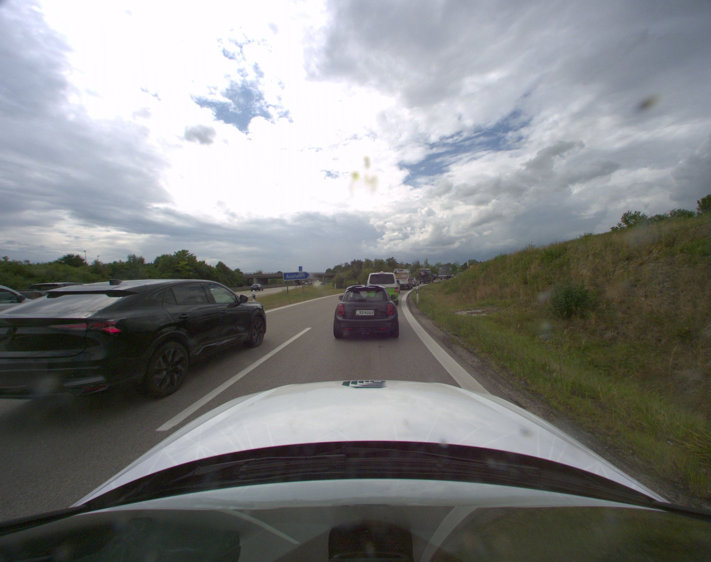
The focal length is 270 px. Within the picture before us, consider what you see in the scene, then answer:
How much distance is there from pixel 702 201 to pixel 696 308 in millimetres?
47256

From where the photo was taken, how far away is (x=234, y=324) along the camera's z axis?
5.49 meters

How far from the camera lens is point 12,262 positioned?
38.7 m

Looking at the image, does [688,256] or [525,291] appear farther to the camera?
[525,291]

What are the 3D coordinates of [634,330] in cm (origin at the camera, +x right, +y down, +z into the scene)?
(625, 116, 606)

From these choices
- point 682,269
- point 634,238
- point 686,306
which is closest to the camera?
point 686,306

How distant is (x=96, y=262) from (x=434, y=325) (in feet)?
220

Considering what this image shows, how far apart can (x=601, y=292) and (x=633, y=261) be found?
64.2 inches

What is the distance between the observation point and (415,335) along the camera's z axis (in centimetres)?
734

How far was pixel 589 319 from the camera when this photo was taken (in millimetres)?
7435

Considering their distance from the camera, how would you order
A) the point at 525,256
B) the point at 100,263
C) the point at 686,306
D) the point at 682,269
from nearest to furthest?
the point at 686,306
the point at 682,269
the point at 525,256
the point at 100,263

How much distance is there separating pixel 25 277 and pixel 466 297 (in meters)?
56.9

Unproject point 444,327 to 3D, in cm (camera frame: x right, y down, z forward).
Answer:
(268, 152, 852)

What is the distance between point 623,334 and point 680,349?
3.87 ft

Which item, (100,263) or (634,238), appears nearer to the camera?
(634,238)

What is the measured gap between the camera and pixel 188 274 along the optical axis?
2887 inches

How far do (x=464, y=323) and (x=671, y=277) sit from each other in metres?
5.17

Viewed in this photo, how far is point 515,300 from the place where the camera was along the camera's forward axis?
1143 centimetres

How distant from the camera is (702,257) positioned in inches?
262

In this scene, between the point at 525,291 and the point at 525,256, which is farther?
the point at 525,256

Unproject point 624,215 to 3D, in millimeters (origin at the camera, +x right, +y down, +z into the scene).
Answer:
(51197, -12292, 51561)

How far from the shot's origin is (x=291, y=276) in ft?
107

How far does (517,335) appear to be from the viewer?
8091 millimetres
